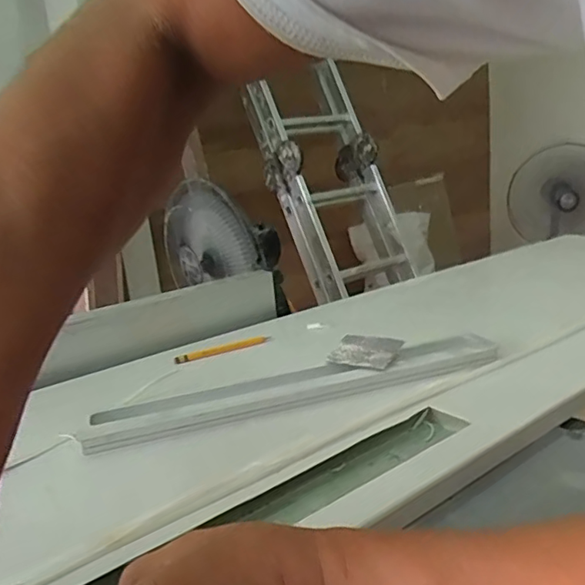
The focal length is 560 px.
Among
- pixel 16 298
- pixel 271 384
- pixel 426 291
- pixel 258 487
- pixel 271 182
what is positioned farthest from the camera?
pixel 271 182

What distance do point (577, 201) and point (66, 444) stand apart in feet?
8.37

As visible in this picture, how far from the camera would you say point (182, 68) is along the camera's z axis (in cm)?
24.1

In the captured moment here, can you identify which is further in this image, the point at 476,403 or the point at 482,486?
the point at 476,403

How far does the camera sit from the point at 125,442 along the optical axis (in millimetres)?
455

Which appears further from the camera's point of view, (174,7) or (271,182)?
(271,182)

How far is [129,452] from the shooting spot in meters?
0.45

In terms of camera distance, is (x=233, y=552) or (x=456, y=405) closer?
(x=233, y=552)

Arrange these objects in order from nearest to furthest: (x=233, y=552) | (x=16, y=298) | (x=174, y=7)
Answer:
(x=16, y=298) → (x=174, y=7) → (x=233, y=552)

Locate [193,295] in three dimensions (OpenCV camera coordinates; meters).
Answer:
(-0.126, 0.003, 0.712)

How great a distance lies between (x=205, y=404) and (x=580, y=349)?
38.2 centimetres

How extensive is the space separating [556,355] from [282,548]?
0.40 meters

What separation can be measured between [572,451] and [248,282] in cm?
45.1

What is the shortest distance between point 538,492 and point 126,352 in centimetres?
46.4

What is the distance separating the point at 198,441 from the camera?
0.46 metres

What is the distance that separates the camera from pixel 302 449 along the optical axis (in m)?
0.42

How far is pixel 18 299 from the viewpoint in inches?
7.93

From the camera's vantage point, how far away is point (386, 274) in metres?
1.83

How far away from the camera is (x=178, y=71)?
240mm

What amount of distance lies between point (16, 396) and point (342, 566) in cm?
16.4

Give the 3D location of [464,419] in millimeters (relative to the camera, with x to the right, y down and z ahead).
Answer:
(139, 103, 453)

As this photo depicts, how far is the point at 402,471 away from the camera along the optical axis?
0.39 meters

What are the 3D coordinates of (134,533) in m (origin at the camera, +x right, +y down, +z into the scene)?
(-0.098, 0.148, 0.345)
